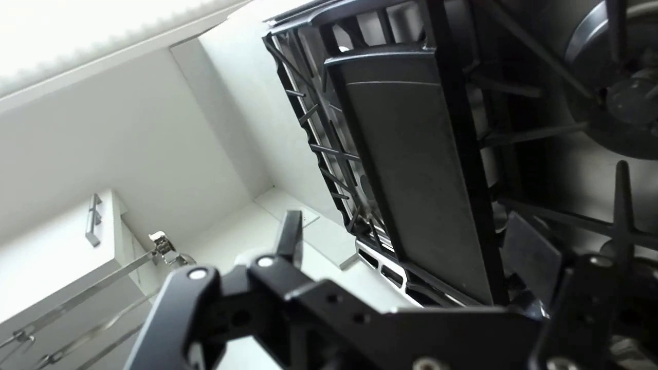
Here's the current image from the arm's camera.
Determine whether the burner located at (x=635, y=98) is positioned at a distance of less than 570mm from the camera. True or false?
True.

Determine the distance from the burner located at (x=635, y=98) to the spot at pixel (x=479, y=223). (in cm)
About 20.0cm.

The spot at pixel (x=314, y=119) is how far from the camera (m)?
The camera is 0.778m from the spot at pixel (x=314, y=119).

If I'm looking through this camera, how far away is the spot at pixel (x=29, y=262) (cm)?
Close to 90.9cm.

